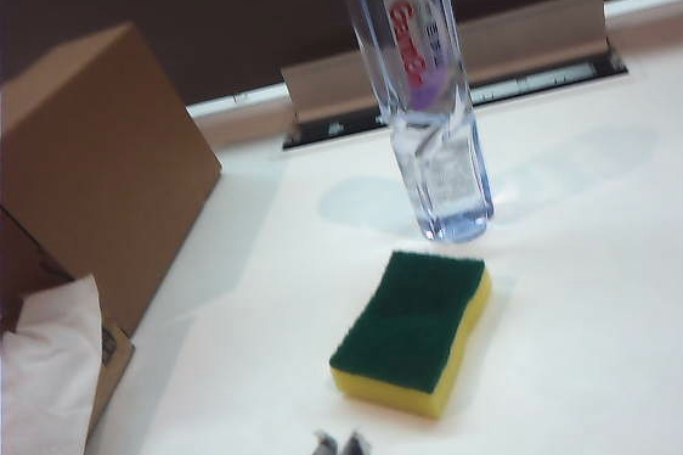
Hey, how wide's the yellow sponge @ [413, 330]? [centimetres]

7 cm wide.

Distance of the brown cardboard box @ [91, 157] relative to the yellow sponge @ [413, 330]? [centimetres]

~29 cm

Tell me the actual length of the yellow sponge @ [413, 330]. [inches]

That's around 4 in.

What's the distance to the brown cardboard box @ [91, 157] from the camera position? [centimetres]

Approximately 43 cm.

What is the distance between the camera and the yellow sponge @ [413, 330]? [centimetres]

Maybe 34 cm.

